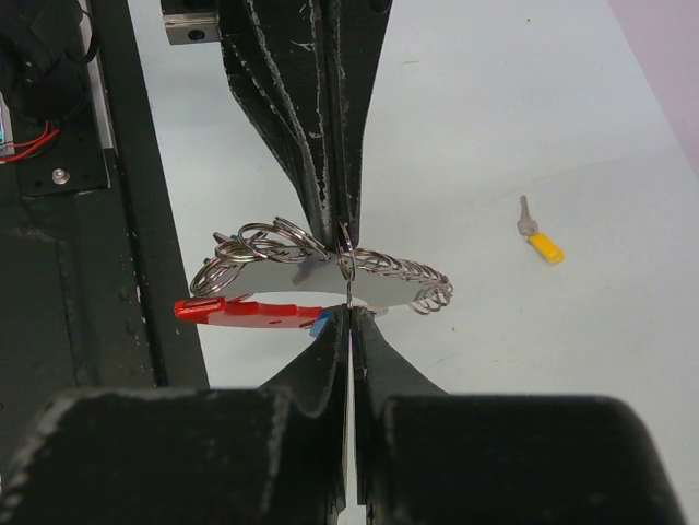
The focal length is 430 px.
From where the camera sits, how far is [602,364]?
18.77 inches

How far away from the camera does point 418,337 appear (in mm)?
435

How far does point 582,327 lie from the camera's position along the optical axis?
0.48 meters

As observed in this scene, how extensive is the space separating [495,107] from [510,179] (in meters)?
0.10

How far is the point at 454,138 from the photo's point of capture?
1.693ft

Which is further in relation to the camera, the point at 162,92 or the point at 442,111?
the point at 442,111

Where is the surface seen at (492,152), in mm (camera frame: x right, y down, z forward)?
(169, -138, 523)

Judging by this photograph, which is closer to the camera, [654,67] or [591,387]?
[591,387]

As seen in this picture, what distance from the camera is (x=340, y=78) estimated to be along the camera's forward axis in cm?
12.6

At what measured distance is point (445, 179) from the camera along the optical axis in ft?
1.63

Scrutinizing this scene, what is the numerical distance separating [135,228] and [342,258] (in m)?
0.32

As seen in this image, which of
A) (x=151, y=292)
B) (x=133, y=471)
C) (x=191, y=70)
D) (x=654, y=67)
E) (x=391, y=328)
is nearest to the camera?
(x=133, y=471)

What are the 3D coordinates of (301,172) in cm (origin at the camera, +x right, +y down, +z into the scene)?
(-1.8, -3.2, 14.8)

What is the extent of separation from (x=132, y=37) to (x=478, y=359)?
0.50m

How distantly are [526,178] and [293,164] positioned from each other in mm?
447

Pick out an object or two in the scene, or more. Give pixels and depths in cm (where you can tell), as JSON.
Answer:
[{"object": "keyring", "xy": [346, 244]}, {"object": "blue cap", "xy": [319, 324]}, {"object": "red strap", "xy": [252, 312], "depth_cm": 18.5}]

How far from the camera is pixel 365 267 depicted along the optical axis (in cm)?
17.5

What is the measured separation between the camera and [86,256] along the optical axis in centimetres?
37.8
